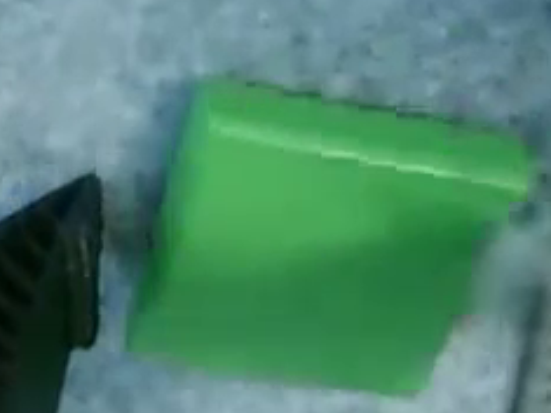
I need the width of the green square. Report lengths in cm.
3.3 centimeters
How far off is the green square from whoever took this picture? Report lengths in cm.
10.9 centimeters
